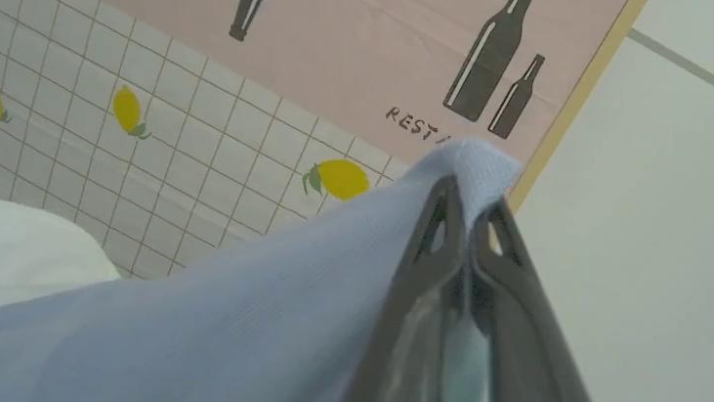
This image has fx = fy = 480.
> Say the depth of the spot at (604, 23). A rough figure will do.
about 0.45 m
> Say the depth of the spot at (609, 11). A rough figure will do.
about 0.44 m
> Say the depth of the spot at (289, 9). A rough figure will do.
about 0.54 m
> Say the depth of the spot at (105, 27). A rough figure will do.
about 0.60 m
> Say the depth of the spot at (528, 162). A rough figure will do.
about 0.52 m
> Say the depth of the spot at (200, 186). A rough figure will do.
about 0.65 m
